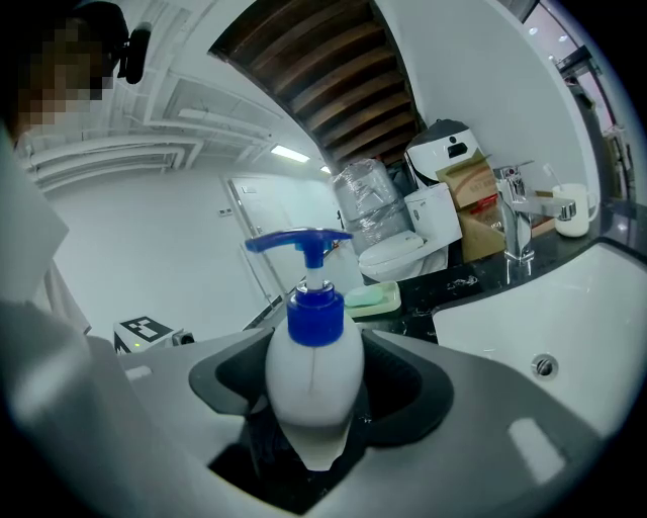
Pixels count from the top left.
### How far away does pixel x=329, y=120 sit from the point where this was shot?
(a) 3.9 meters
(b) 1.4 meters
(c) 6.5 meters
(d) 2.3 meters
(b) 1.4 meters

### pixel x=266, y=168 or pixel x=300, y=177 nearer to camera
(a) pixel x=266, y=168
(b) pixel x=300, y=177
(a) pixel x=266, y=168

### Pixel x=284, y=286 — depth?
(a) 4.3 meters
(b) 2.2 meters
(b) 2.2 meters

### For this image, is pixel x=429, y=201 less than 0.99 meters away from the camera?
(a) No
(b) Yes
(b) Yes

